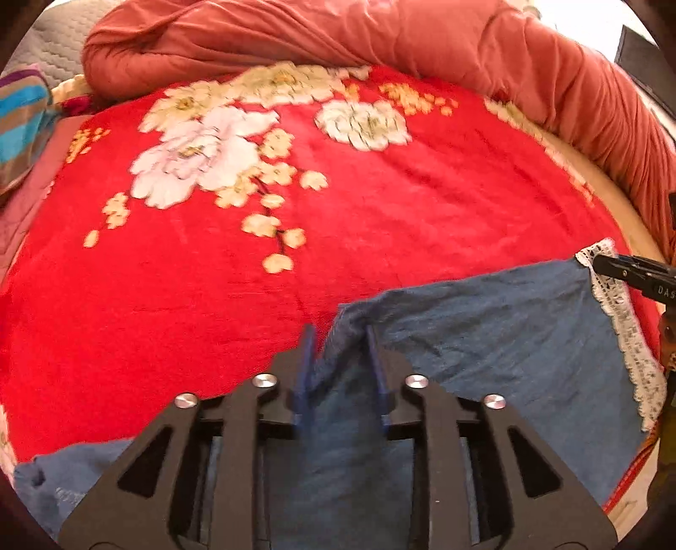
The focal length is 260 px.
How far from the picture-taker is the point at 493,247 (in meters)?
0.177

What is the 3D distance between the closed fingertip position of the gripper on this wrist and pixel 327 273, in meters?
0.040

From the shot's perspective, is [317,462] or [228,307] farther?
[228,307]

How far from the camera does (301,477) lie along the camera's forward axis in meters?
0.082

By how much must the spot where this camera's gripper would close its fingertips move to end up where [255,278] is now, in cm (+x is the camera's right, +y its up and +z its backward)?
(-4.7, 3.1, -1.6)

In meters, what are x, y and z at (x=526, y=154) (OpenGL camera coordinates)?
(0.267, 0.164, -0.268)

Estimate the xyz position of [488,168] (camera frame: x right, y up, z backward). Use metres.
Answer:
(0.169, 0.114, -0.239)

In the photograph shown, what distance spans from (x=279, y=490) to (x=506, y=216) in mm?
259

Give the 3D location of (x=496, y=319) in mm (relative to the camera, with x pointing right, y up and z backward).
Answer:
(93, -28, -131)

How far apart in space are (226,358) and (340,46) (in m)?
0.464

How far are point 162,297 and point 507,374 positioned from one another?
0.682 feet

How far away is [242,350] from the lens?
0.408 feet

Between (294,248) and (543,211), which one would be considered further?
(543,211)

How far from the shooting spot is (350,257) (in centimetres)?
16.0

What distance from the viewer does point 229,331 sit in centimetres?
12.9

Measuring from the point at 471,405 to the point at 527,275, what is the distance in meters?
0.135

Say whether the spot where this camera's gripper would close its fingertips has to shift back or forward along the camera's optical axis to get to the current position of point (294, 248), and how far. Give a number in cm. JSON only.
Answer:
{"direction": "forward", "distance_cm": 2.8}

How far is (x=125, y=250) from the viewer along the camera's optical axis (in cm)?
14.9

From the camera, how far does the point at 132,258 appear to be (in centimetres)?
14.7

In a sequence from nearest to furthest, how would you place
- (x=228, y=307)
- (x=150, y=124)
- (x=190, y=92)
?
(x=228, y=307) → (x=150, y=124) → (x=190, y=92)

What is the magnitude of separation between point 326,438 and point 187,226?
161 millimetres

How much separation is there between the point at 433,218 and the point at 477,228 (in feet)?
0.132

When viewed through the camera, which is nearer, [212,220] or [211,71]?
[212,220]

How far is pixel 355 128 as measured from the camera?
24.2cm

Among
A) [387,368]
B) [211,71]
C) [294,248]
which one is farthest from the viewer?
[211,71]

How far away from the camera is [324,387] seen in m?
0.102

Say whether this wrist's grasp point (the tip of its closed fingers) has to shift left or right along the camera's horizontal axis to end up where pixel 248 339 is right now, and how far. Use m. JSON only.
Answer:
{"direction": "left", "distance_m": 0.047}
